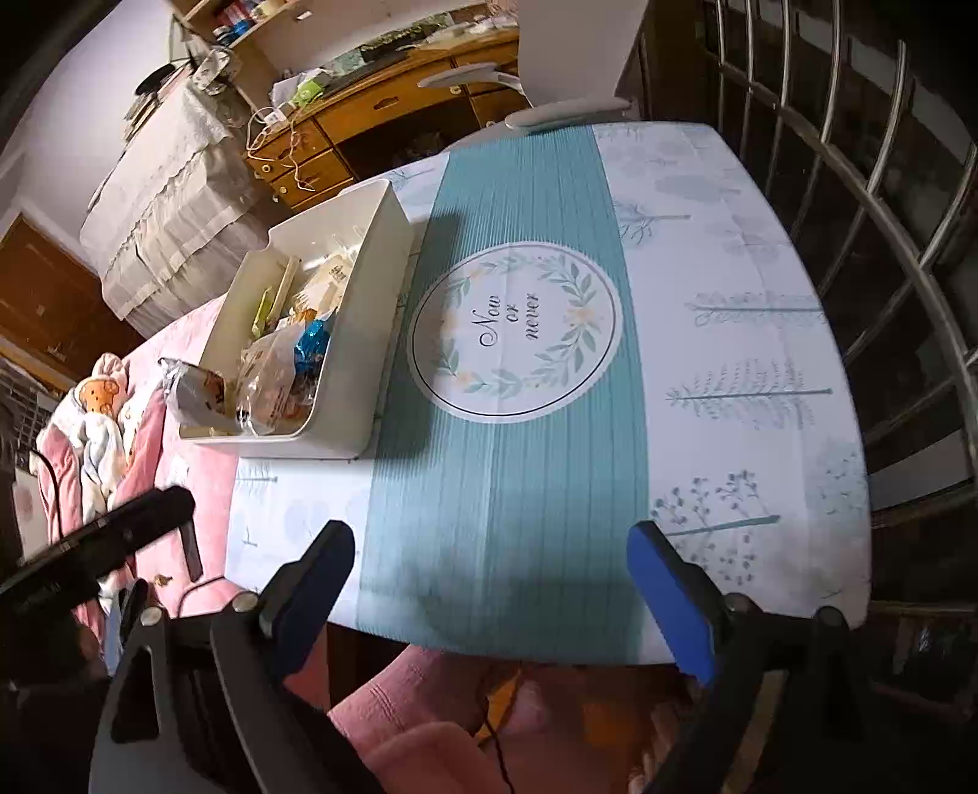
| true width of the round printed emblem | 207mm |
| the round printed emblem depth value | 333mm |
